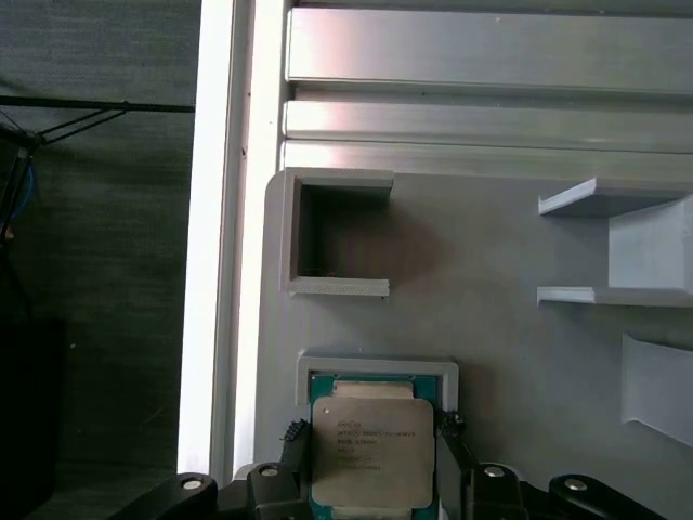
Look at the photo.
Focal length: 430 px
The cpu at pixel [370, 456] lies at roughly 5.9 inches from the camera.
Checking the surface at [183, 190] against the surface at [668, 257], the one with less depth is the surface at [668, 257].
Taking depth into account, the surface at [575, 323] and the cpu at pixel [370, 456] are 3.7 inches apart.
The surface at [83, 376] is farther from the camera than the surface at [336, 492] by 34.0 inches.
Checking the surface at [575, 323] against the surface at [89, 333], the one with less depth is the surface at [575, 323].
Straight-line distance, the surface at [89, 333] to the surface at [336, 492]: 42.0 inches.
